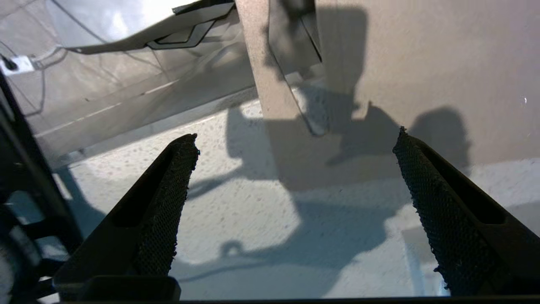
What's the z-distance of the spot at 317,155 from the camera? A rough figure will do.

~229 mm

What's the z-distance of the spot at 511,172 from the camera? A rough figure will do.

~223 mm

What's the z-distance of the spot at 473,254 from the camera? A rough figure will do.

~72 mm

